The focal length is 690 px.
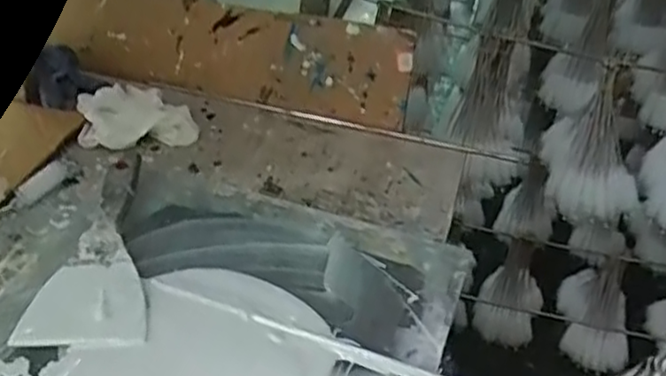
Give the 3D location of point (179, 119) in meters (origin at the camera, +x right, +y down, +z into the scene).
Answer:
(-0.156, -0.070, 0.704)

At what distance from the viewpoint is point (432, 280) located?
0.58m

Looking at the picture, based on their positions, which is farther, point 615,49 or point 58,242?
point 615,49

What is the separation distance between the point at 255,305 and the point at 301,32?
306mm

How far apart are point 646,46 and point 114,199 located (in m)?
1.00

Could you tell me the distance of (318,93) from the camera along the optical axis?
2.455ft

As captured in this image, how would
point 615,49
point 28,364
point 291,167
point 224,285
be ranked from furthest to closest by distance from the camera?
point 615,49, point 291,167, point 224,285, point 28,364

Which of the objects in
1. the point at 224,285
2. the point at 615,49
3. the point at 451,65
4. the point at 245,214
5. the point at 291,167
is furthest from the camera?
the point at 451,65

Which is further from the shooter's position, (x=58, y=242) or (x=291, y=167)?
(x=291, y=167)

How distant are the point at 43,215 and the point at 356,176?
290 millimetres

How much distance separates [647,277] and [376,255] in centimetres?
102.8

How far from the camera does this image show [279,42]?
72.5cm

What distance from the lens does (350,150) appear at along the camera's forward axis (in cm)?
72.3

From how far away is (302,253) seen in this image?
1.945 feet

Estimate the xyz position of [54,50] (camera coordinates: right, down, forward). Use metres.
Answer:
(-0.294, -0.145, 0.734)

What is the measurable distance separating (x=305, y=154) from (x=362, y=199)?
8.5 cm

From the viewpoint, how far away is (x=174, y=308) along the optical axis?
20.81 inches

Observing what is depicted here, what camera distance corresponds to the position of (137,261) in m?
0.57

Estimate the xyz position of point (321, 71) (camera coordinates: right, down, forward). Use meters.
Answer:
(-0.013, -0.123, 0.733)

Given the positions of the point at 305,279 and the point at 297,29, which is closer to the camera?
the point at 305,279

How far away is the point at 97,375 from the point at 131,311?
55 millimetres

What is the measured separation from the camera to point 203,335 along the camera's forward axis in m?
0.51

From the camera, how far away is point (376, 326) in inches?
21.19
